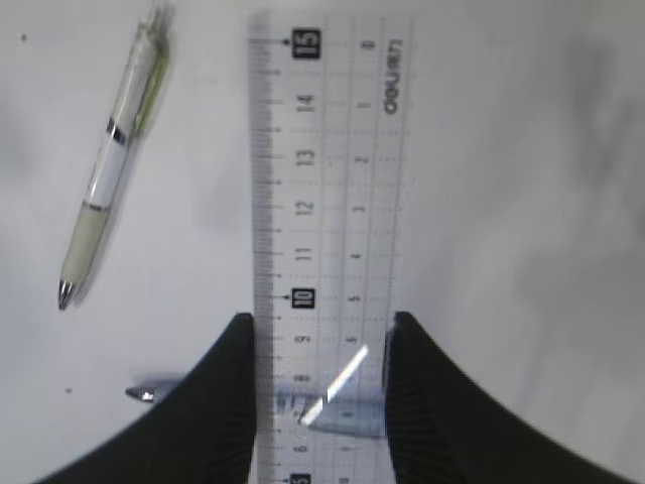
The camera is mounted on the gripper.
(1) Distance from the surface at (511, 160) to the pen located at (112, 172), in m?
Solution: 0.183 meters
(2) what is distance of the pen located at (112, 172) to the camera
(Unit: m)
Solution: 0.235 meters
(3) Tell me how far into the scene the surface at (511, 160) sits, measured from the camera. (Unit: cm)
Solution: 21.9 centimeters
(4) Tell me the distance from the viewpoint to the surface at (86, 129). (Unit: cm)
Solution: 24.2 centimeters
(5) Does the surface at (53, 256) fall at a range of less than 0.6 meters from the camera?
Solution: yes
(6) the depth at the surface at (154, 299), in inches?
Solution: 9.7 inches
